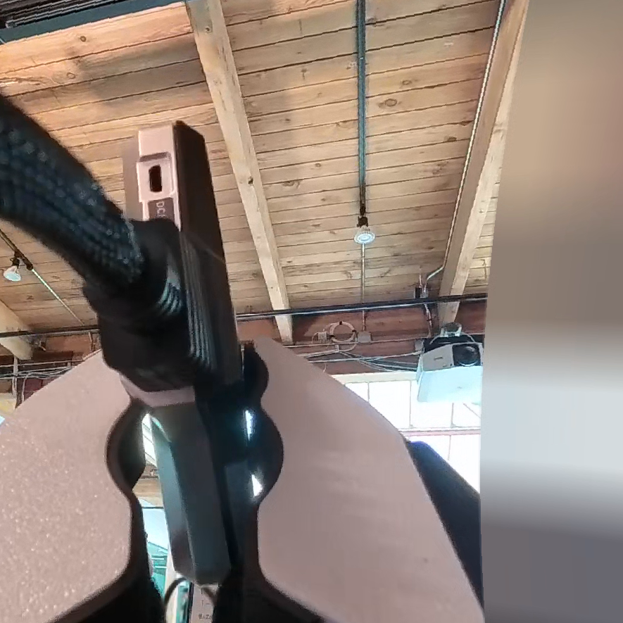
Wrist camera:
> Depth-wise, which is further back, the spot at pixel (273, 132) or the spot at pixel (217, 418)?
The spot at pixel (273, 132).
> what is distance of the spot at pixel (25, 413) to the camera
0.3 ft.
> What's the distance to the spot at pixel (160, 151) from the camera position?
0.4 ft.
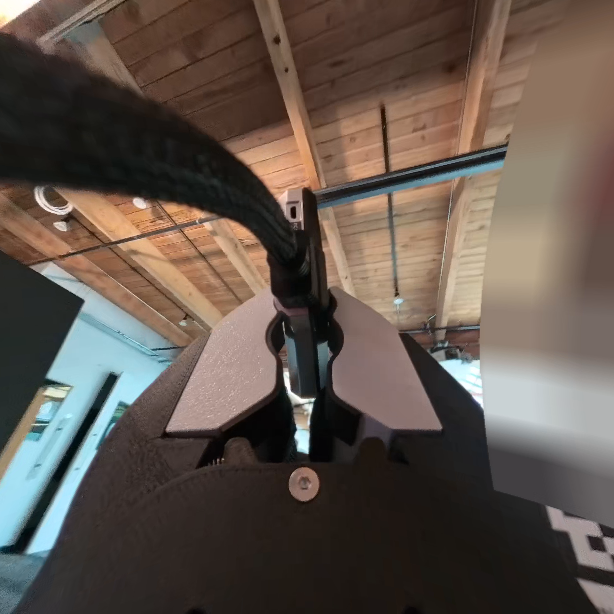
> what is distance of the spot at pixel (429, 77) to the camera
6.1 ft.
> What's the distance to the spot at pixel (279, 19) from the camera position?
5.3 ft.
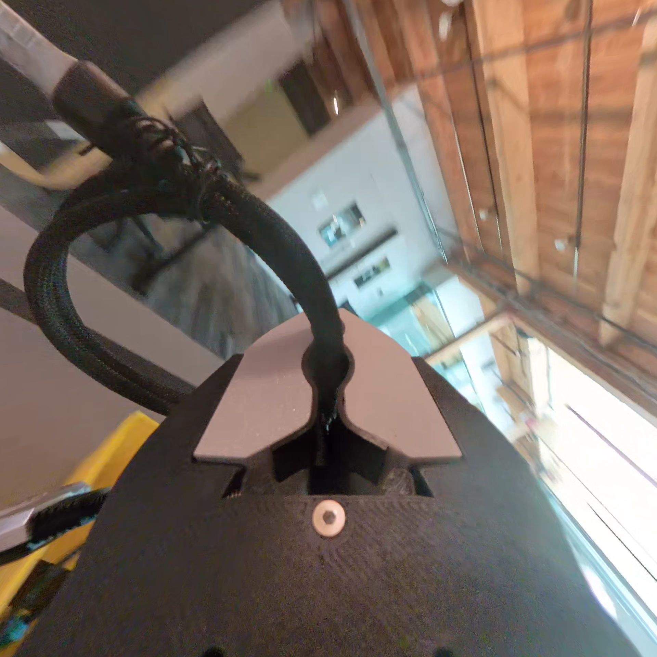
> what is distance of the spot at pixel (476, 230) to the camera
15.8 ft.
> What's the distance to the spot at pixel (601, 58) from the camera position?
6.4 ft.
